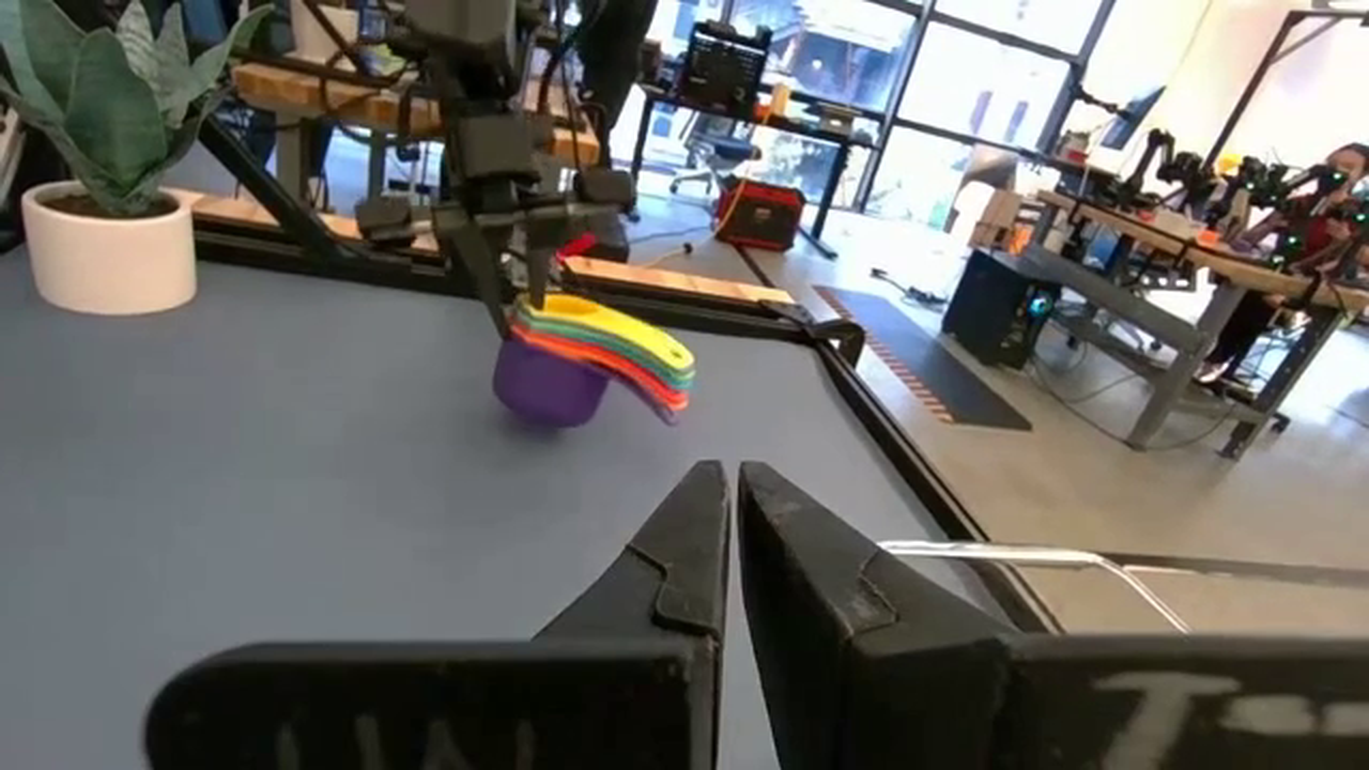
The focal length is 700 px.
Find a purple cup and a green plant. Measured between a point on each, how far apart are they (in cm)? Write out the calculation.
Purple cup: pixel (548, 388), depth ≈ 48.3 cm
Green plant: pixel (112, 88), depth ≈ 45.0 cm
Difference in the image plane ≈ 33.9 cm
Depth difference = 48.3 - 45.0 = 3.3 cm
Distance = √(difference in the image plane² + depth difference²) = √(33.9² + 3.3²) = 34.1 cm
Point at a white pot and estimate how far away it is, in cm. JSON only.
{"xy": [112, 264], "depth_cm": 49.8}
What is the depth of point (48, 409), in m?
0.406
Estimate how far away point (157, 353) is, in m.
0.482
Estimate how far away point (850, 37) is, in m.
4.641
